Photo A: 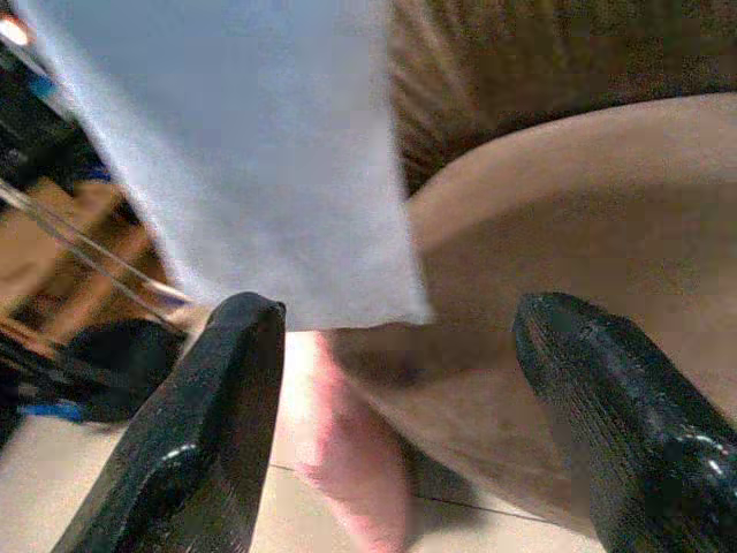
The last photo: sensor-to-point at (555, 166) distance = 0.61 m
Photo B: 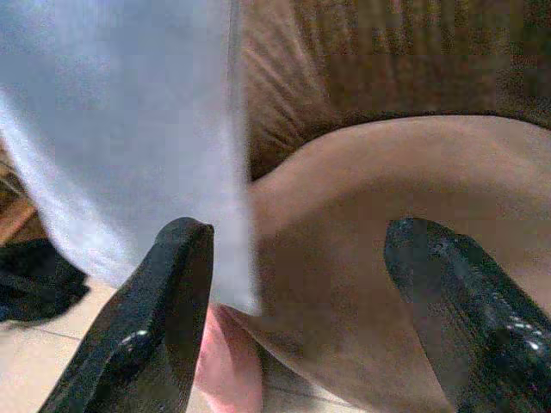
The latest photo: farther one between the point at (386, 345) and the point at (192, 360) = the point at (386, 345)
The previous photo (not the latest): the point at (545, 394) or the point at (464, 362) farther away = the point at (464, 362)
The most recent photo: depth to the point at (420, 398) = 0.39 m
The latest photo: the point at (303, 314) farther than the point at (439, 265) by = 0.41 m
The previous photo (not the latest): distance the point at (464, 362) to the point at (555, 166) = 0.30 m
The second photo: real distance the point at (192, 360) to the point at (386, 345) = 0.40 m
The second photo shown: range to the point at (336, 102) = 0.73 m
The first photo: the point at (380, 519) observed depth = 0.67 m
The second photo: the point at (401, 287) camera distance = 0.10 m
